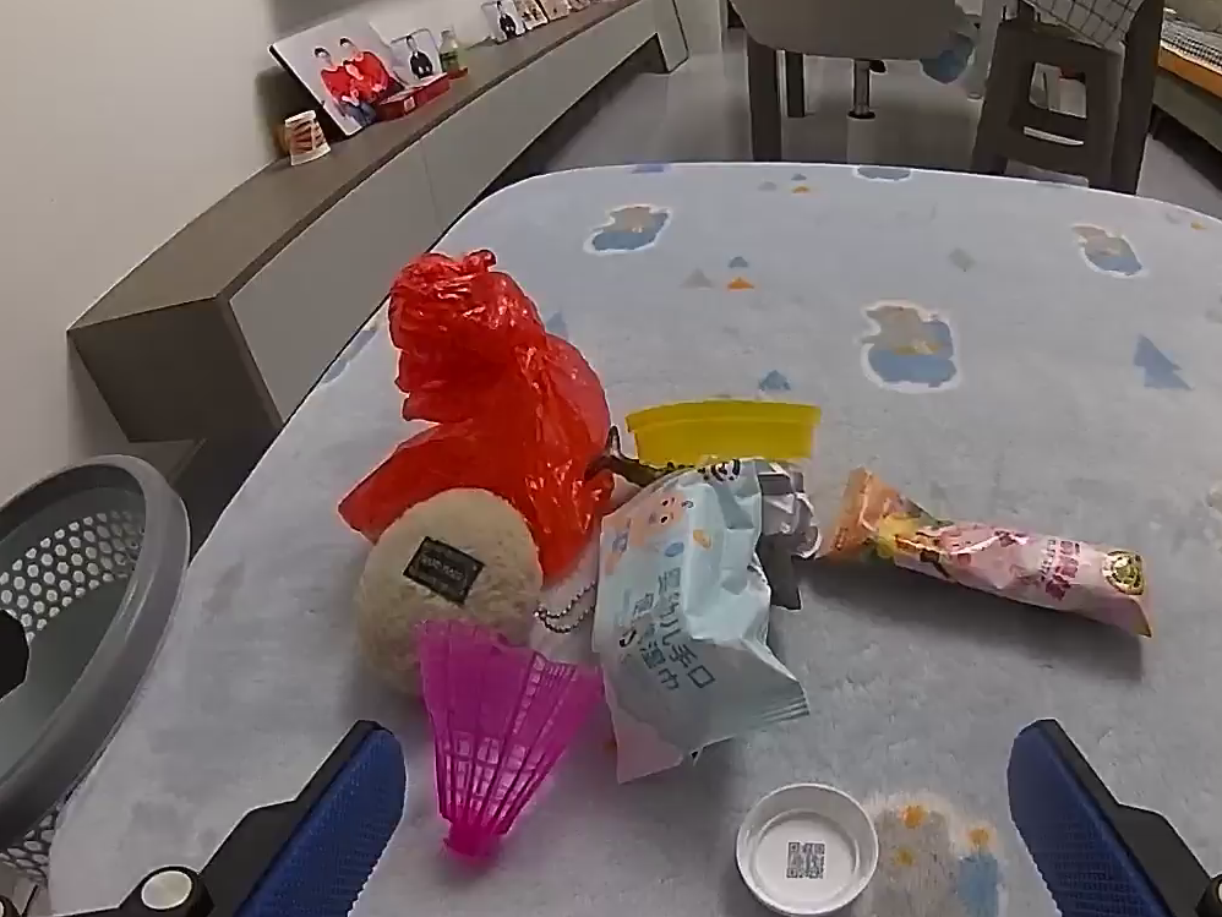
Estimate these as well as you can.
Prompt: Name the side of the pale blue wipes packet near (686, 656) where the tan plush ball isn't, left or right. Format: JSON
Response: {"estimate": "right"}

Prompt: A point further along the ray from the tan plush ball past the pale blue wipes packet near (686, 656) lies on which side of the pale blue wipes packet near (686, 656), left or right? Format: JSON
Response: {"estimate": "right"}

